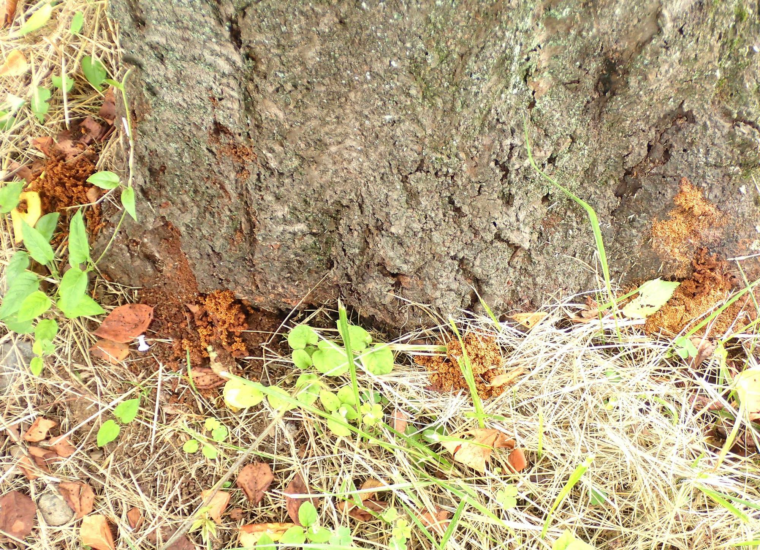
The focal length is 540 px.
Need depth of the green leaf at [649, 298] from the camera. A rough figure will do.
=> around 57 centimeters
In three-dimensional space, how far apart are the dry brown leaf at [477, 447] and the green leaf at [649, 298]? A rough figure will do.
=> around 24 centimeters
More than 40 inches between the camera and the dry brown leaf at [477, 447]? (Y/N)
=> N
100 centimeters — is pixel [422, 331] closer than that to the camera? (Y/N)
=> Y
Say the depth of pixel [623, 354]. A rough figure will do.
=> around 58 centimeters
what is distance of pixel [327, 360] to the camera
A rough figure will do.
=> around 57 centimeters
